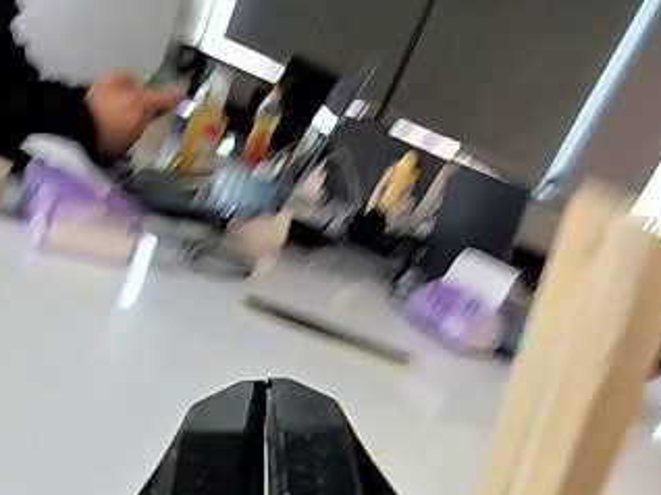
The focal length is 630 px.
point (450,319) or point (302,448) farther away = point (450,319)
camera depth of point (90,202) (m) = 0.629
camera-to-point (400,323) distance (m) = 0.906
